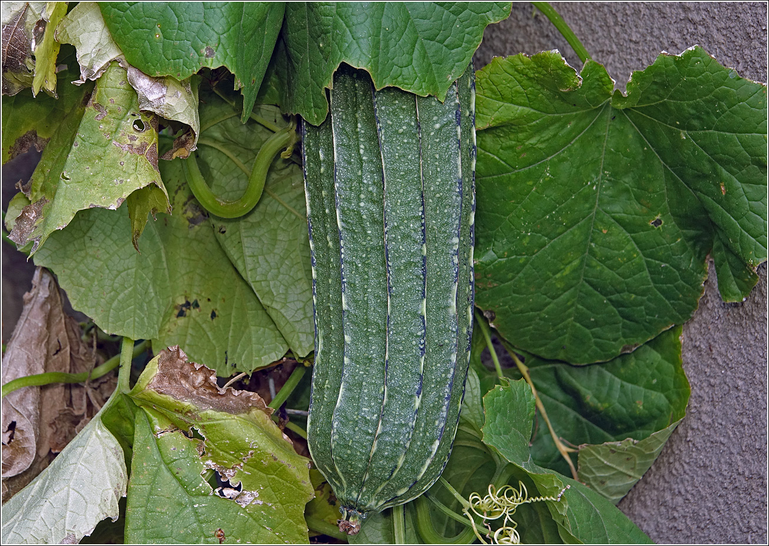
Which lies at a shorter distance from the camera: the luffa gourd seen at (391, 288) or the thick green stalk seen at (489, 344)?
the luffa gourd
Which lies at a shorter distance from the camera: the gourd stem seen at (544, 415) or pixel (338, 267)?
pixel (338, 267)
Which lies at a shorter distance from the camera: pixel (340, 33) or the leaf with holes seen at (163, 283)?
pixel (340, 33)
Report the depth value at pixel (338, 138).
52.0 centimetres
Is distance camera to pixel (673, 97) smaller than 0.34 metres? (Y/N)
N
